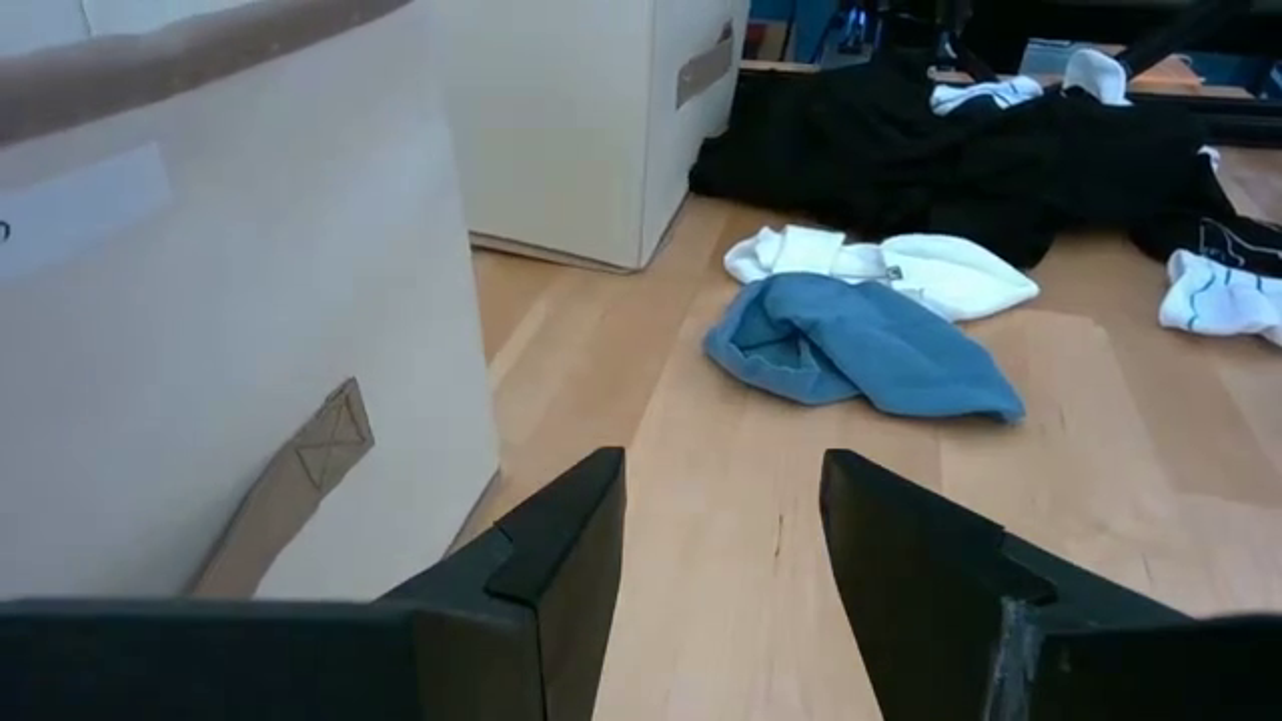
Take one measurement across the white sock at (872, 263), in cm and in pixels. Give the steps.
Real span ≈ 18.4 cm
Opposite edges: (741, 240), (1037, 294)
Apparent span = sqrt((1037 - 741)^2 + (294 - 240)^2) = 301 px
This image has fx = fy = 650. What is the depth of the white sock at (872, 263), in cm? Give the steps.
Distance = focal length * real span / apparent span = 650 * 18.4 / 301 = 39.7 cm
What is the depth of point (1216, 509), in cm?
28.0
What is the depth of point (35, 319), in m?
0.097
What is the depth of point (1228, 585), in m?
0.253
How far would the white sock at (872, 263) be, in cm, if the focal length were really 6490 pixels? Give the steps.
Distance = focal length * real span / apparent span = 6490 * 18.4 / 301 = 396.7 cm
